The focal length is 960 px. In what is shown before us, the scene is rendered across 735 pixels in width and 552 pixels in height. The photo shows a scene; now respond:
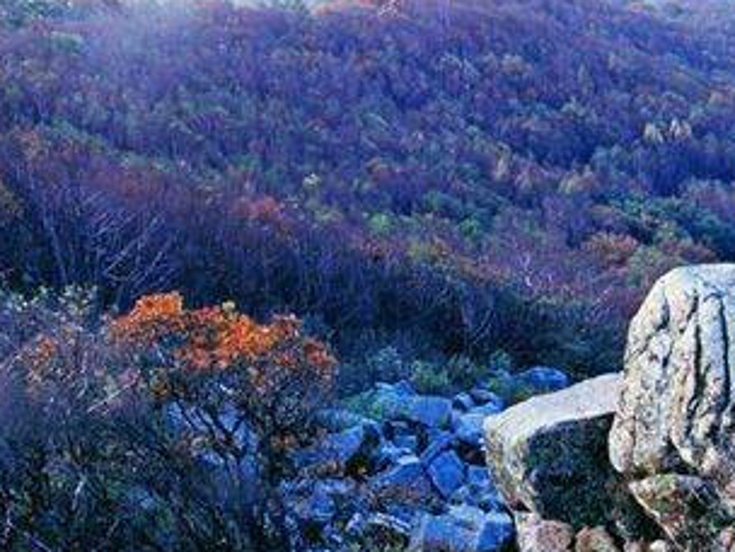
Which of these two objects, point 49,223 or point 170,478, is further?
point 49,223

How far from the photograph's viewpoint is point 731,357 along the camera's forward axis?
539 centimetres

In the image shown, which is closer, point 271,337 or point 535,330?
point 271,337

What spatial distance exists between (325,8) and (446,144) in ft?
49.6

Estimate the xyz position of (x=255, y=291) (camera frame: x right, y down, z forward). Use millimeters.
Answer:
(-1874, 237, 16226)

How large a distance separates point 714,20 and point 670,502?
212 ft

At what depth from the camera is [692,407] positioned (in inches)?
218

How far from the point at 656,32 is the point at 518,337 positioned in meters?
41.6

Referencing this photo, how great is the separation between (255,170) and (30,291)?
11.7 meters

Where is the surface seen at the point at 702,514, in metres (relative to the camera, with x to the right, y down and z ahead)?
(1.86, 1.31, 5.50)

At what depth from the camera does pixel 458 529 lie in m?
9.19

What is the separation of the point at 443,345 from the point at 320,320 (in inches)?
92.6

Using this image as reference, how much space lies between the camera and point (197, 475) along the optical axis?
8.02 metres

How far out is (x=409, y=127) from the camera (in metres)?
34.0

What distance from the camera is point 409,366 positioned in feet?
47.6

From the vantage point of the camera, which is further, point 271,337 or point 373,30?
point 373,30

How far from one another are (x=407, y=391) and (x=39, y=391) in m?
5.94

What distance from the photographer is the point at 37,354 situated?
9.48 m

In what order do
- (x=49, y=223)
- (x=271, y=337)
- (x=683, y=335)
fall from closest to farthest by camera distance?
1. (x=683, y=335)
2. (x=271, y=337)
3. (x=49, y=223)

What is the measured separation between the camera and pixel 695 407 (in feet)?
18.1

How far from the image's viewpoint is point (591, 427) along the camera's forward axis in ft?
21.1

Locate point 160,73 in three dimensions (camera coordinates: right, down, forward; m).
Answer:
(-6.79, -6.65, 31.16)

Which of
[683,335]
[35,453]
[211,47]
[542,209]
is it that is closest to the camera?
[683,335]
